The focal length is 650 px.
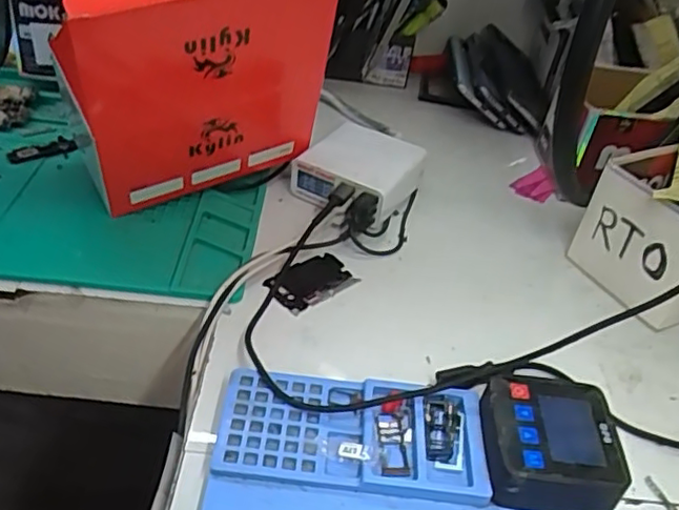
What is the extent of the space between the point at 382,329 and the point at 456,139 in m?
0.338

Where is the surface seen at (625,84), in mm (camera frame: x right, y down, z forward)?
(288, -171, 654)

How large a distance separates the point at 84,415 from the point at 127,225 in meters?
0.835

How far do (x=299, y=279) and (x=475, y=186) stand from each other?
0.253 m

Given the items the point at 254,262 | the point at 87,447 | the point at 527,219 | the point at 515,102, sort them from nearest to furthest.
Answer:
the point at 254,262 < the point at 527,219 < the point at 515,102 < the point at 87,447

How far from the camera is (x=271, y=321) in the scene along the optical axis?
441mm

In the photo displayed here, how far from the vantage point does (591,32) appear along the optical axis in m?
0.414

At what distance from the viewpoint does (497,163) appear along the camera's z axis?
704 mm

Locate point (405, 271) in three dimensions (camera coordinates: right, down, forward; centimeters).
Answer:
(5.2, 1.3, 51.2)

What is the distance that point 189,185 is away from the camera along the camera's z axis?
51.7 cm

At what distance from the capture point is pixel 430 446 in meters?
0.370

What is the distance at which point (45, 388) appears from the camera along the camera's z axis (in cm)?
50.4

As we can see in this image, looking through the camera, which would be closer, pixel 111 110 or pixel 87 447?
pixel 111 110

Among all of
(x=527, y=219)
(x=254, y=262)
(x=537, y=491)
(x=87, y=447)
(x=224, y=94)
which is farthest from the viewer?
(x=87, y=447)

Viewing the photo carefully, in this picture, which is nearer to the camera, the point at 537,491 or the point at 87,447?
the point at 537,491

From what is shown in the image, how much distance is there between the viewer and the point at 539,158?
0.680 m

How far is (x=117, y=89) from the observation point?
543mm

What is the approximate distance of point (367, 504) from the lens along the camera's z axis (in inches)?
13.52

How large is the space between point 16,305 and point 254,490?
22.6cm

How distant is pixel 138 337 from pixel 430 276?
8.91 inches

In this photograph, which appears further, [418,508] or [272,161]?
[272,161]

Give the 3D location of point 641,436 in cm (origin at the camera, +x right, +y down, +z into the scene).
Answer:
(19.0, 11.5, 41.1)

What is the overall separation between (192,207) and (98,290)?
0.366 ft
